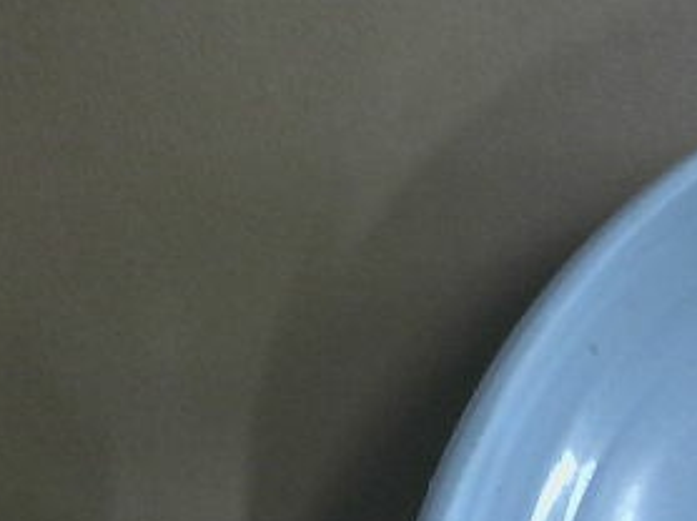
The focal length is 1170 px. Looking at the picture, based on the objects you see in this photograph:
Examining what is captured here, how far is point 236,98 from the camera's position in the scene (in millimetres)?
173

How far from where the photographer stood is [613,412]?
0.196m

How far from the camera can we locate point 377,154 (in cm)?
18.1

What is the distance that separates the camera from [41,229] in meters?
0.169

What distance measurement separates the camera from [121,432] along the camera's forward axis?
177 millimetres

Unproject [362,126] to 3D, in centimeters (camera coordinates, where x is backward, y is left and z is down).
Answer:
(-17.9, -0.2, -2.1)

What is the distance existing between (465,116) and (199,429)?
63 mm

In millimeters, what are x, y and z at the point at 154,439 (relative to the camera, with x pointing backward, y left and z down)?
(-178, 28, 26)

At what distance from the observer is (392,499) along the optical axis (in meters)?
0.191

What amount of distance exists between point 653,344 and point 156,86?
92 millimetres

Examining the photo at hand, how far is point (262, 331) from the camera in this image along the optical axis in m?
0.180

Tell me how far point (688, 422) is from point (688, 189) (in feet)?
0.174

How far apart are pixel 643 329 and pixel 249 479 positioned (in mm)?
69

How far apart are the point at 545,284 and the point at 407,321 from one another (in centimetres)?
2.5

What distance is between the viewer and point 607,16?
0.188 meters

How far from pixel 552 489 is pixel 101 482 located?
0.235 ft

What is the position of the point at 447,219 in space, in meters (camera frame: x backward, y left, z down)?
(-0.186, -0.016, -0.007)

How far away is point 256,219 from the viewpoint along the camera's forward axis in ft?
0.581
